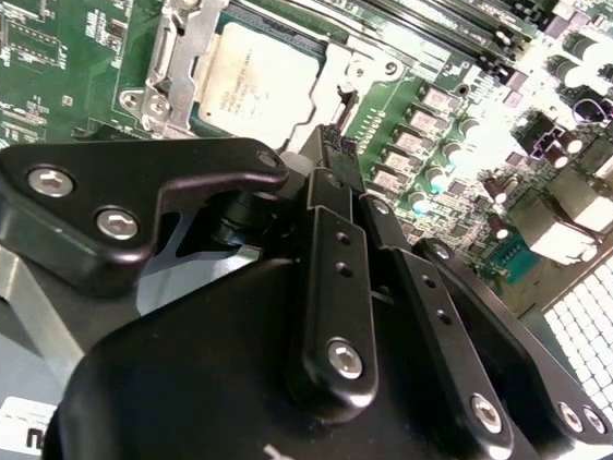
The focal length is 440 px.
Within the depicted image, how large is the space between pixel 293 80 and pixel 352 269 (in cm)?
10.7

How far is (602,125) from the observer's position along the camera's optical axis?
0.567 ft

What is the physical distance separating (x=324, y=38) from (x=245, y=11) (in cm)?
3.1

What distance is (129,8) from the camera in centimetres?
16.3

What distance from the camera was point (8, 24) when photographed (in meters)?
0.17

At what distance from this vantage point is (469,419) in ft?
0.23

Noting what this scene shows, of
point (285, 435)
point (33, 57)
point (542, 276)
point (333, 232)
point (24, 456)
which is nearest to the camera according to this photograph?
point (285, 435)

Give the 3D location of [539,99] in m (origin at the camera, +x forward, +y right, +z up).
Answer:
(0.186, 0.099, 0.056)

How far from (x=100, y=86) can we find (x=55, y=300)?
5.57 inches

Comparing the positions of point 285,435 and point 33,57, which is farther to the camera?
point 33,57

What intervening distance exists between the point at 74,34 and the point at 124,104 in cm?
3.2

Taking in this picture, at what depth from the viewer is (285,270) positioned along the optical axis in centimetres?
9.2

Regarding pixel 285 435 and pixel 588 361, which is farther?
pixel 588 361

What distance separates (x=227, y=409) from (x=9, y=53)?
18.5cm

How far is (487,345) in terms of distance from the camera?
0.11 meters

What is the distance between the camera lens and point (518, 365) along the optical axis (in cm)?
10.1

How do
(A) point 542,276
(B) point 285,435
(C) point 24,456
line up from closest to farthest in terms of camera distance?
(B) point 285,435 < (C) point 24,456 < (A) point 542,276

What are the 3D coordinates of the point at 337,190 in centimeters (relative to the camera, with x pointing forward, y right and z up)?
(12.7, 0.9, 1.2)

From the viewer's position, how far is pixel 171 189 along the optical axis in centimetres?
9.0

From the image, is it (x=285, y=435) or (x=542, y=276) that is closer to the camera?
(x=285, y=435)

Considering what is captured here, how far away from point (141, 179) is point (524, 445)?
90 millimetres

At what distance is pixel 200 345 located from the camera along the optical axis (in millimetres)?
67

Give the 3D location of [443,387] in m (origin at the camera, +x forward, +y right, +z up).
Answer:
(0.076, 0.024, -0.028)
